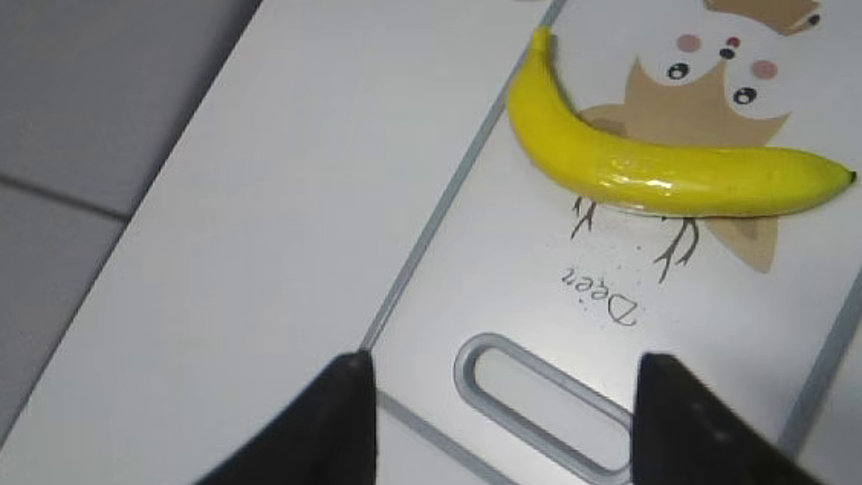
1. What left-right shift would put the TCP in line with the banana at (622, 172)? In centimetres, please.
6.5 cm to the right.
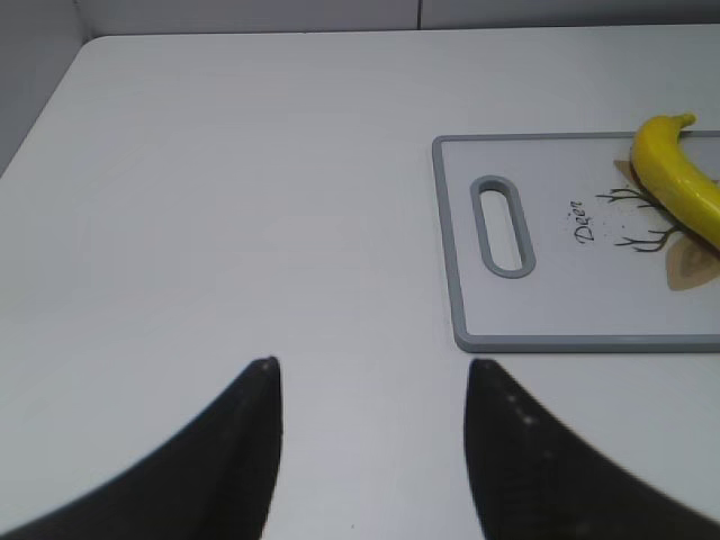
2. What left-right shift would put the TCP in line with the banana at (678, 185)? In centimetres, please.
23.7 cm to the right.
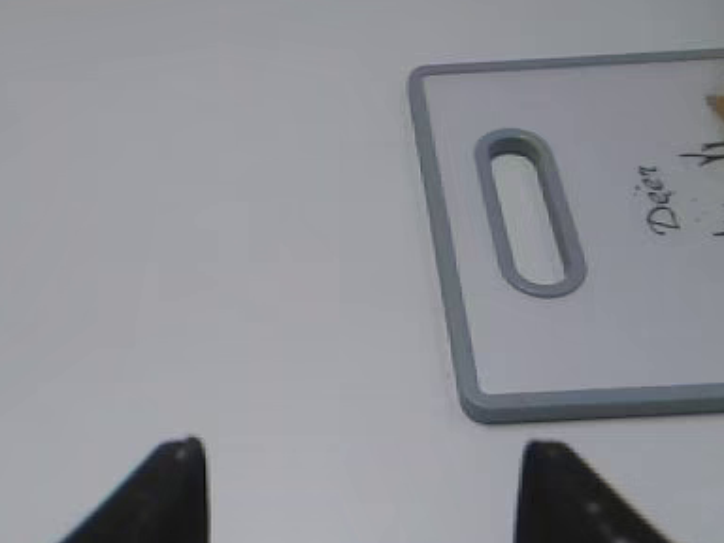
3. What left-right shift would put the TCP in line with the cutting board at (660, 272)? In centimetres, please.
14.0 cm to the right.
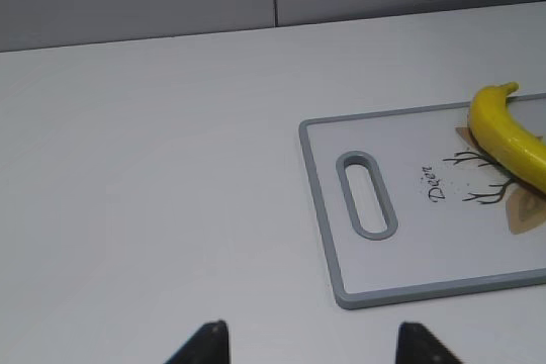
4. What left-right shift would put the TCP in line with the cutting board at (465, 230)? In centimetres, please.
13.5 cm to the right.
